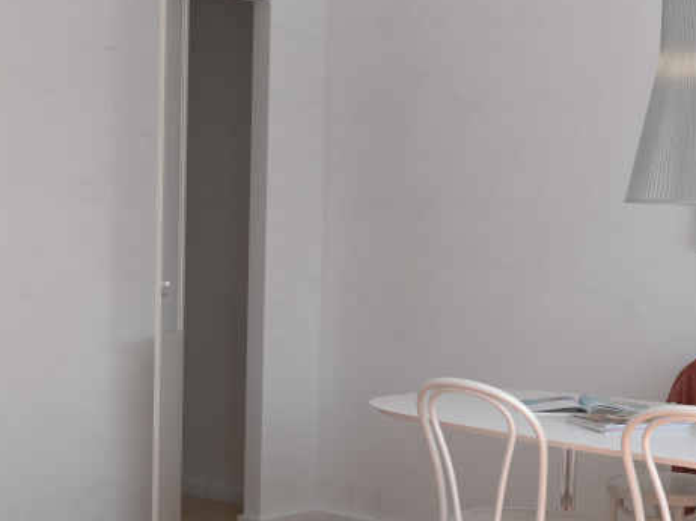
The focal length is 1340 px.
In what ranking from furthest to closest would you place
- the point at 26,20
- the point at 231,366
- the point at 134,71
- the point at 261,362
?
the point at 231,366 > the point at 261,362 > the point at 134,71 > the point at 26,20

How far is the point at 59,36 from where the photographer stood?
479 centimetres

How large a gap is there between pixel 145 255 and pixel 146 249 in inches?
0.9

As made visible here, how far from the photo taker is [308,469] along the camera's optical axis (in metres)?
5.76

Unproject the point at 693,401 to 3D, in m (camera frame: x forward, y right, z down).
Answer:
(4.30, 1.13, 0.46)

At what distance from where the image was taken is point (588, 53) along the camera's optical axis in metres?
4.86

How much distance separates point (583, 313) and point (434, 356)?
28.9 inches

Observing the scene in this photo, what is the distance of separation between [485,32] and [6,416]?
228cm

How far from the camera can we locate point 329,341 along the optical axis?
5.75 m

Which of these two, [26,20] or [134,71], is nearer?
[26,20]

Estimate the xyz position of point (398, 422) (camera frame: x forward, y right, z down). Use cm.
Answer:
(548, 21, 67)

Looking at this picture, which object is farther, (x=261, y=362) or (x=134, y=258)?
(x=261, y=362)

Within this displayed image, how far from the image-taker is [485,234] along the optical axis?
517 cm

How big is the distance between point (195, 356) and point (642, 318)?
244 cm

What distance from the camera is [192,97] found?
6.37 meters

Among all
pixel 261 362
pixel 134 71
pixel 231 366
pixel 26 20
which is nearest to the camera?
pixel 26 20

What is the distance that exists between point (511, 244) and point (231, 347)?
5.44 ft

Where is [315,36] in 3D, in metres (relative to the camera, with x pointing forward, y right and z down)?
(5.71, -0.13, -0.94)

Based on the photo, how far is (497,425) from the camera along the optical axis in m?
3.50

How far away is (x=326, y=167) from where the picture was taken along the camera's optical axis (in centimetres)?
577

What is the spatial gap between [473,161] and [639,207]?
77 cm

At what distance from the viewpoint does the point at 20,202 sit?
470cm

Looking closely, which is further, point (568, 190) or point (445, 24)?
point (445, 24)
